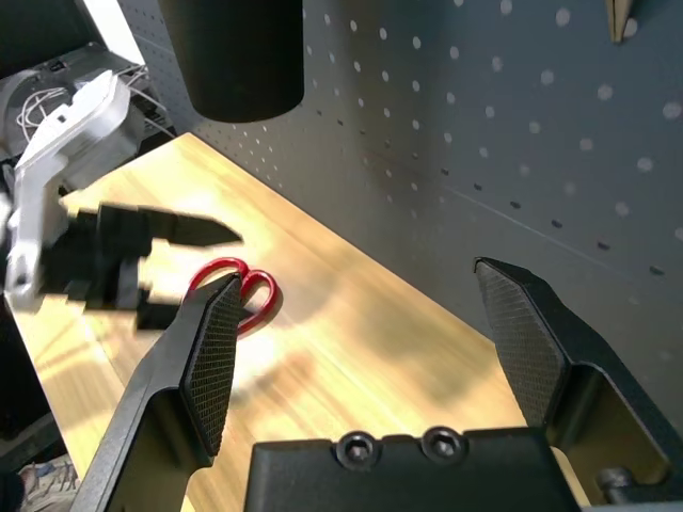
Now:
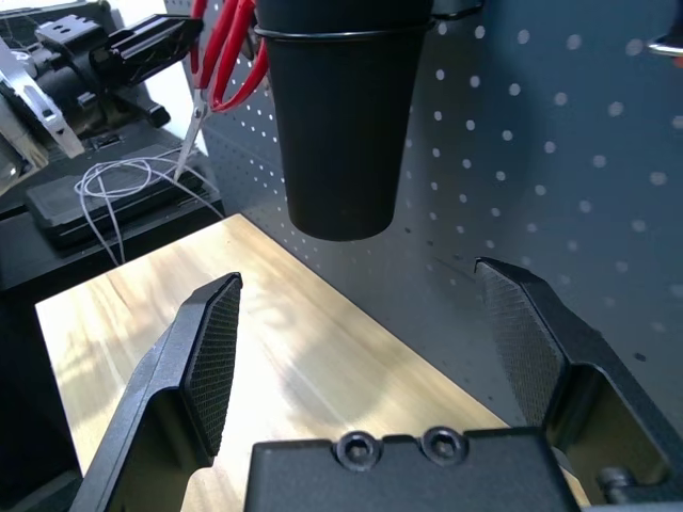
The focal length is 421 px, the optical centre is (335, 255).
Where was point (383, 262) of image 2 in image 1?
[325, 163]
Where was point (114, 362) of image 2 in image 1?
hidden
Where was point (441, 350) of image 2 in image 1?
[388, 248]
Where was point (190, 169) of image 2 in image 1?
[139, 92]
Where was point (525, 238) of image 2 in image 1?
[446, 112]
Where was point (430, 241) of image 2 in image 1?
[362, 131]
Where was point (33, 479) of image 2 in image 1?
[30, 410]
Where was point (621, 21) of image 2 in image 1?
out of view
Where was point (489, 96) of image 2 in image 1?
out of view
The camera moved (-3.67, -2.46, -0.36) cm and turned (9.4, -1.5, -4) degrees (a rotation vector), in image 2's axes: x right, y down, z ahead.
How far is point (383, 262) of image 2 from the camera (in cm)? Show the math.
In image 1: (325, 163)
Lens distortion: small
Without the rotation = (325, 163) rotated by (-9.4, 1.5, 4) degrees = (340, 233)
Disparity in x = 340 - 383 = -43 px
Pixels from centre = 340 - 335 = 5 px
Depth = (focal length * move right - pixels from centre * move ahead) / disparity = (421 * (-3.67) - 5 * (-0.36)) / (-43) = (-1545.07 - (-1.8)) / (-43) = -1543.27 / (-43) = 35.9 cm
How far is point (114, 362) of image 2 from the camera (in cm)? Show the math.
In image 1: hidden, so can't triangulate
Depth by eye: about 40.4 cm
